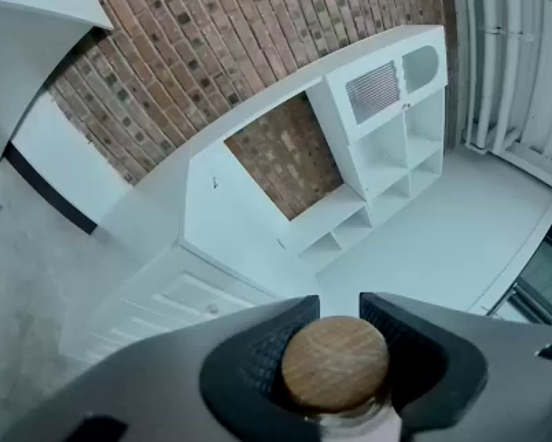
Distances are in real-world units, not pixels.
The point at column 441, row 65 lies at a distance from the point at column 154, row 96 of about 126.0 cm.
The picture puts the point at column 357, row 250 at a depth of 129.0 cm.
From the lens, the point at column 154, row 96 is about 73.3 cm away.
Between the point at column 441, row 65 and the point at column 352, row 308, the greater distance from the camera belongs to the point at column 352, row 308.
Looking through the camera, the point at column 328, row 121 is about 80.3 cm away.
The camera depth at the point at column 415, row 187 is 118.3 cm.
